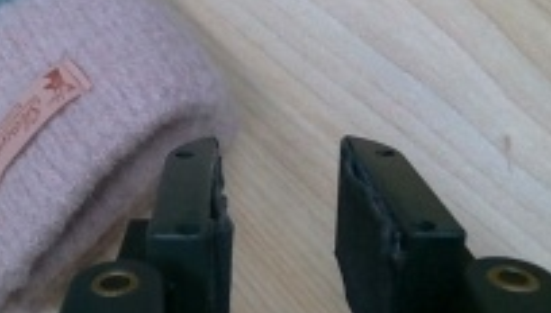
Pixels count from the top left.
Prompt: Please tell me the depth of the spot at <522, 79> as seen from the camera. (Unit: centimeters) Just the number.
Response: 17.2

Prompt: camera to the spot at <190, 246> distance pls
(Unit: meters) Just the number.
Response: 0.074

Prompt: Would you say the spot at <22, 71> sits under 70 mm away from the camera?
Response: No.

